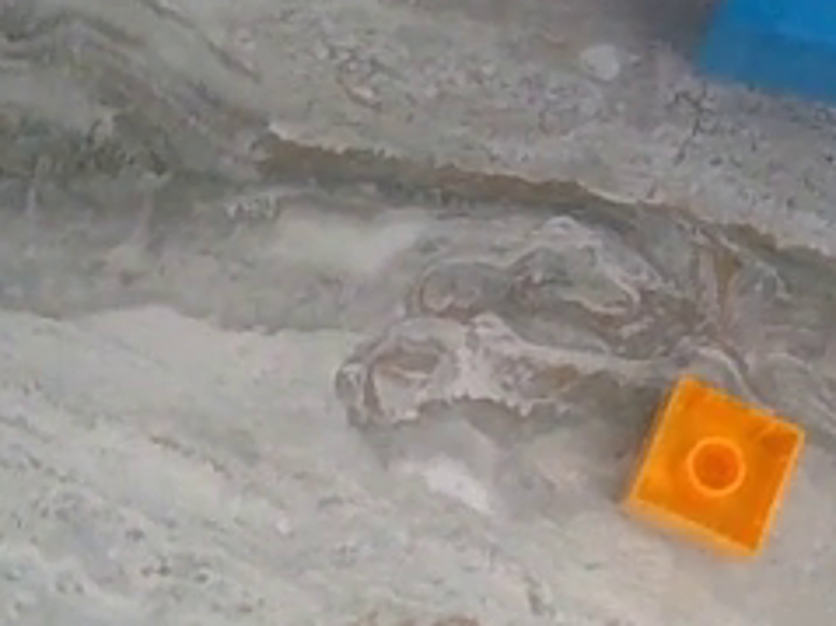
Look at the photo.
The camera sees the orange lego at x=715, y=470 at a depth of 31.4cm.
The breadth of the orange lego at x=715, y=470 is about 3.2cm.
